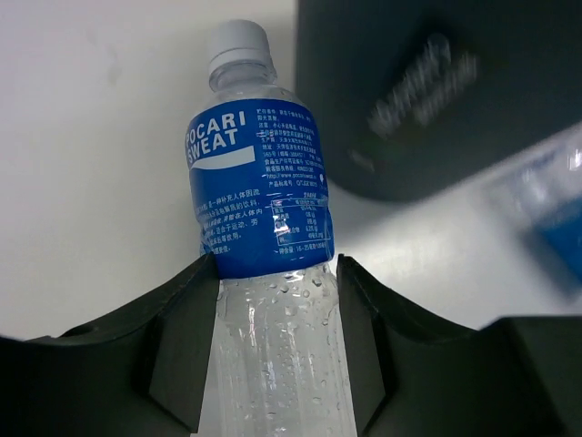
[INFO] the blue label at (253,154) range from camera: 140 mm.
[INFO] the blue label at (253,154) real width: 58 mm.
